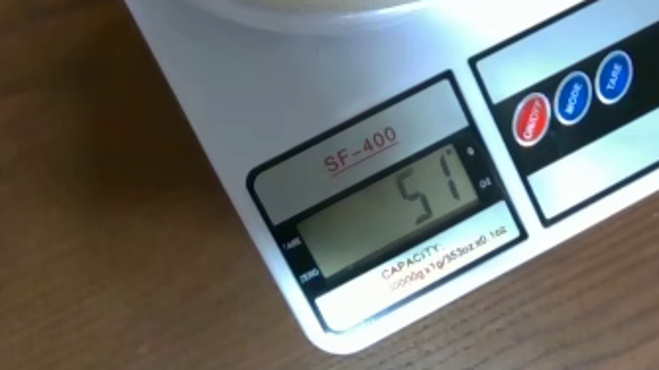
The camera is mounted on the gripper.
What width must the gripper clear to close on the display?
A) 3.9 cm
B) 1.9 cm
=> B
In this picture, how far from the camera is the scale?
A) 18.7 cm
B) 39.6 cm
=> A
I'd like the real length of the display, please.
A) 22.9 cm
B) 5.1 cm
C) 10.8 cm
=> B
